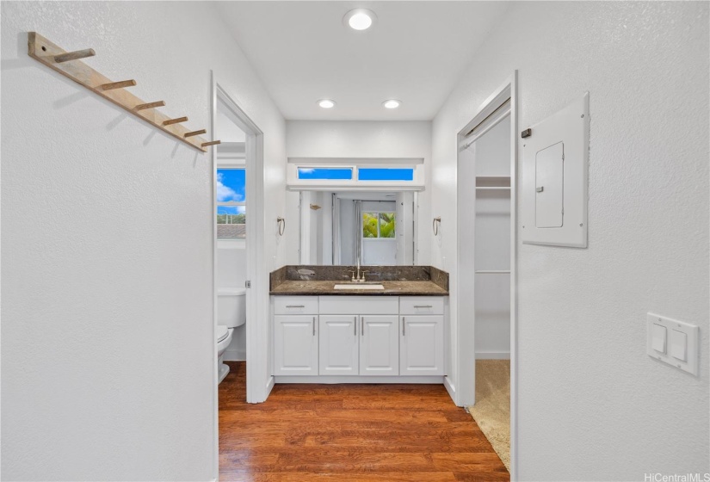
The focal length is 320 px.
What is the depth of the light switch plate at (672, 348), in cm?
75.6
